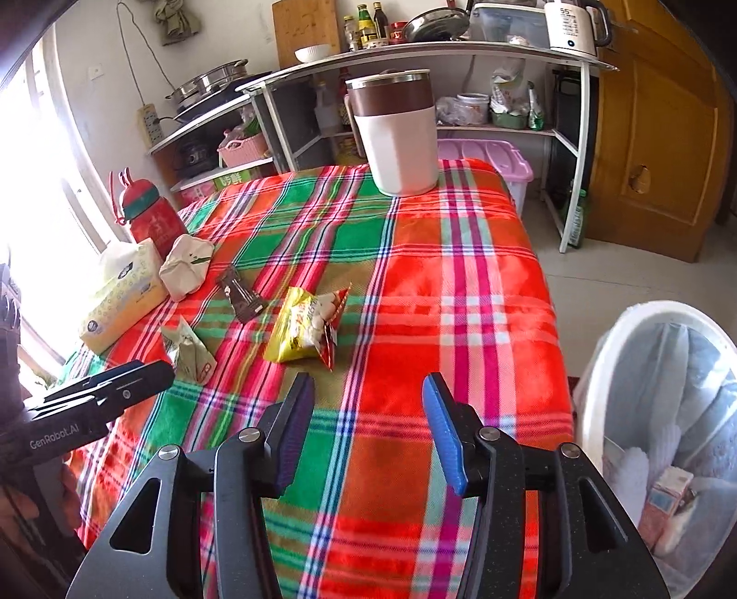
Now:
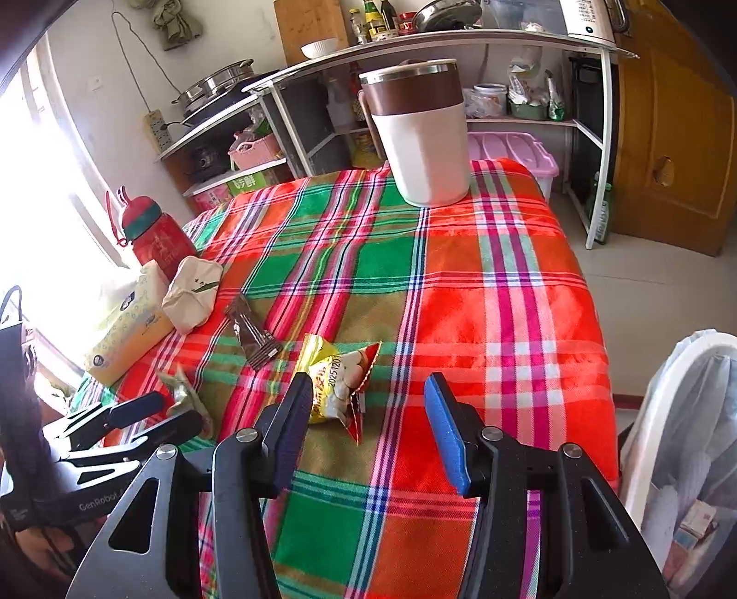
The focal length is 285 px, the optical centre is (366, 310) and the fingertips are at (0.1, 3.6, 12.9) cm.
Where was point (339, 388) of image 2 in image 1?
[316, 321]
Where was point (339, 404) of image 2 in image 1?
[315, 333]
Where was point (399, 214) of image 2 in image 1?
[373, 202]
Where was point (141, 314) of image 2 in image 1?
[138, 282]
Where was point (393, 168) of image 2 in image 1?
[370, 164]
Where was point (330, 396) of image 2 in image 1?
[308, 328]
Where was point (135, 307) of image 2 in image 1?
[133, 275]
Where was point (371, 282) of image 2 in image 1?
[346, 253]
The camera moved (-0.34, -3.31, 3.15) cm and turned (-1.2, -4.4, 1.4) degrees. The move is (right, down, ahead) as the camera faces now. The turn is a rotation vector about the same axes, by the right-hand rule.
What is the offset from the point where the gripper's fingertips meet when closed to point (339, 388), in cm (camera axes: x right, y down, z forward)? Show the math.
Match in image 1: (316, 321)
Lens distortion: small
Without the rotation = (316, 321) rotated by (1.2, 4.4, -1.4) degrees = (339, 316)
Shift in y = 316 - 388 = -72 px
Pixels from centre = 316 - 310 = 6 px
Depth = (focal length × move down - pixels from centre × move ahead) / shift = (285 × (-3.31) - 6 × 3.15) / (-72) = (-943.35 - 18.9) / (-72) = -962.25 / (-72) = 13.4 cm
Right of the camera = (x - centre x) × depth / focal length = (339 - 366) × 13.4 / 285 = -1.3 cm
Down from the camera = (y - centre y) × depth / focal length = (388 - 310) × 13.4 / 285 = 3.7 cm
From the fingertips = (right, down, depth) - fingertips = (-1.3, 3.7, 13.4) - (0.1, 3.6, 12.9) = (-1.4, 0.1, 0.5) cm
Would closing now pinch that exact spot? yes
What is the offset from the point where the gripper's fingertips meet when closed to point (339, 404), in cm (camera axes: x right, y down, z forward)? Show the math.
Match in image 1: (315, 333)
Lens distortion: small
Without the rotation = (315, 333) rotated by (1.2, 4.4, -1.4) degrees = (338, 328)
Shift in y = 328 - 404 = -76 px
Pixels from centre = 328 - 310 = 18 px
Depth = (focal length × move down - pixels from centre × move ahead) / shift = (285 × (-3.31) - 18 × 3.15) / (-76) = (-943.35 - 56.7) / (-76) = -1000.05 / (-76) = 13.2 cm
Right of the camera ≈ -1.3 cm
Down from the camera ≈ 4.5 cm
From the fingertips = (right, down, depth) - fingertips = (-1.3, 4.5, 13.2) - (0.1, 3.6, 12.9) = (-1.4, 0.9, 0.3) cm
Would closing now pinch that exact spot? yes
